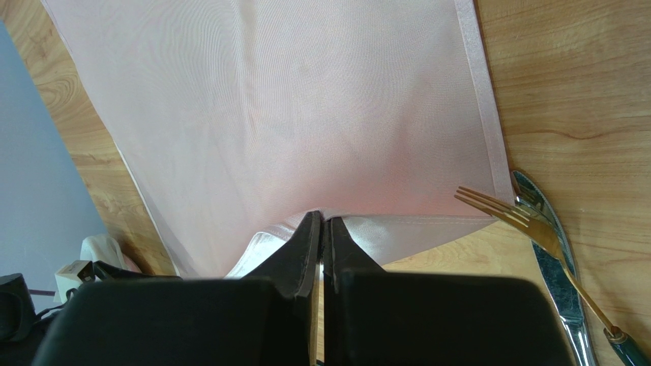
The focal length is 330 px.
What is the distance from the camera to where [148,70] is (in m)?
0.343

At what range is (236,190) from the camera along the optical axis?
0.336m

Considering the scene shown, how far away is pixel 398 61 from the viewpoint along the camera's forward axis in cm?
18.9

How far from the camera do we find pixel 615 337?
0.176 m

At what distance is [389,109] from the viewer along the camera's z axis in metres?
0.204

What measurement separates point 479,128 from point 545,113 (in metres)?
0.031

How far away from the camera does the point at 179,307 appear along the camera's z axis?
3.2cm

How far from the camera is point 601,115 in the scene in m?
0.145

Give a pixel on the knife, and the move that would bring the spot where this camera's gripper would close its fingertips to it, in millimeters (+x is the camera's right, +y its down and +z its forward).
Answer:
(566,305), offset (139, 53, 34)

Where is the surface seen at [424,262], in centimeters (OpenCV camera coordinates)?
(7.4, 5.7, 23.4)

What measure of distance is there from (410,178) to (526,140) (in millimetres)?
69

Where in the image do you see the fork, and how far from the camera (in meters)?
(527,220), 0.178 meters

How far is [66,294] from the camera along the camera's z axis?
1.569 ft

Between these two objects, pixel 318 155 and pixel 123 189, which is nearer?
pixel 318 155

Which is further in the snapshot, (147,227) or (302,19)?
(147,227)

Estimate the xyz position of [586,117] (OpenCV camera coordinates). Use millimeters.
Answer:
(121, -30, 149)

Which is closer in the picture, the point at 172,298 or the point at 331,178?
the point at 172,298

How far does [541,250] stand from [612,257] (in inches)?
1.17

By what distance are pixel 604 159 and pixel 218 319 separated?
0.612 ft
